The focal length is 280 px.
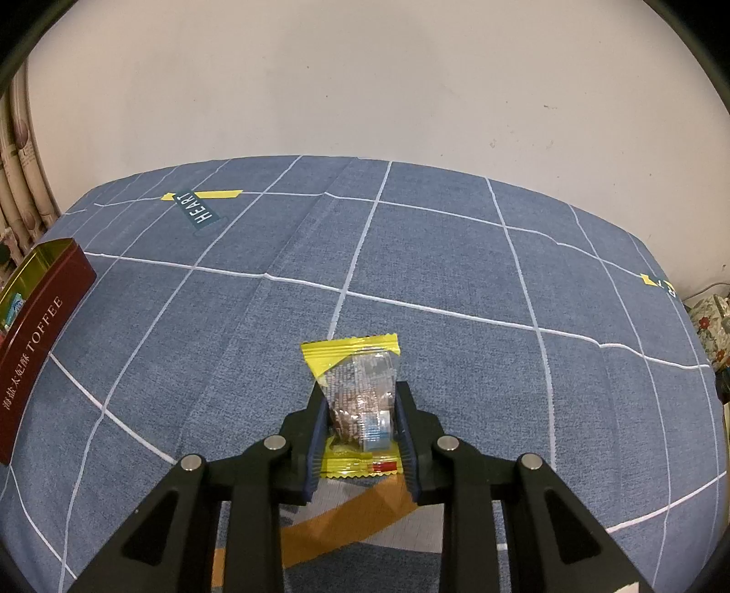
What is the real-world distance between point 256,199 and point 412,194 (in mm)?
163

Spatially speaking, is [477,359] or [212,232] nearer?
[477,359]

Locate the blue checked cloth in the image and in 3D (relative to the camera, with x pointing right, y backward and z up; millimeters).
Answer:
[456, 256], at (74, -201, 45)

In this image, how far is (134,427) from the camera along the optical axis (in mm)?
108

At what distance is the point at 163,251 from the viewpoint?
210mm

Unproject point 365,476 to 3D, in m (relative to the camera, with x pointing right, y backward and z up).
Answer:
(0.002, -0.104, -0.068)

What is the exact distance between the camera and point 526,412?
121mm

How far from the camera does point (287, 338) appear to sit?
0.151m

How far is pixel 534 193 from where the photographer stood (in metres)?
0.295

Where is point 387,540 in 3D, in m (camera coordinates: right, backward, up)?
(0.011, -0.086, -0.091)

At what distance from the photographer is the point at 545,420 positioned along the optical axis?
0.116 m

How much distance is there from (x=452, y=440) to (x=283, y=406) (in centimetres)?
8.2

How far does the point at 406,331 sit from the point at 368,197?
0.164 metres

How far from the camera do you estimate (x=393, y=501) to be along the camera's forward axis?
0.097m

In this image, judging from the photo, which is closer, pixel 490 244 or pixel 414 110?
pixel 490 244

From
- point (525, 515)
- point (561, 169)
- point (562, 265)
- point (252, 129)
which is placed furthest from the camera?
point (252, 129)

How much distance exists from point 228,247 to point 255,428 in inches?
5.99

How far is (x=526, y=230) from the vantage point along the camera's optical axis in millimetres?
232
